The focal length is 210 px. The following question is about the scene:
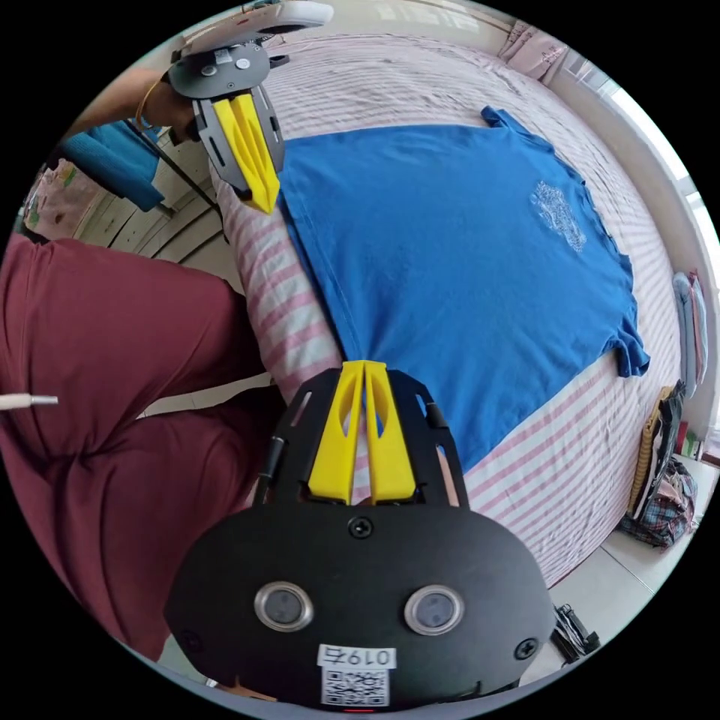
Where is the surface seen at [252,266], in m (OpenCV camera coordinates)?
(-0.119, -0.108, 0.196)

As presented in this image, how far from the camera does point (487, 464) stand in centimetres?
20.0

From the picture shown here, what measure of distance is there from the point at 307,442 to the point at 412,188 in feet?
0.872

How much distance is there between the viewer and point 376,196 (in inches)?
7.23

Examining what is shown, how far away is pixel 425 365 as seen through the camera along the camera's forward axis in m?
0.188

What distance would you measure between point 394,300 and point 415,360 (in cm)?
5.8

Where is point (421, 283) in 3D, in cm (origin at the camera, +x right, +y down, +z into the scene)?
(5.6, -7.8, 18.6)

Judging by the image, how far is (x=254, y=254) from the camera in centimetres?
19.3

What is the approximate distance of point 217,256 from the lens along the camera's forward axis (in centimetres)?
70.8

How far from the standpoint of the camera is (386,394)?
0.307ft

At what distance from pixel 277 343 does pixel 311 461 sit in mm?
157

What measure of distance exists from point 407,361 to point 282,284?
0.140 meters

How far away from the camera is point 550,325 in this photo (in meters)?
0.191

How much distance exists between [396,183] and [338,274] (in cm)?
13.7

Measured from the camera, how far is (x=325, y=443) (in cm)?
7.3

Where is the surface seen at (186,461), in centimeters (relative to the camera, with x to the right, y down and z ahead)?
(-22.9, 12.4, 19.9)

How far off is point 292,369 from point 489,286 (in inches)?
8.52

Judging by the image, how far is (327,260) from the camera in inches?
7.18
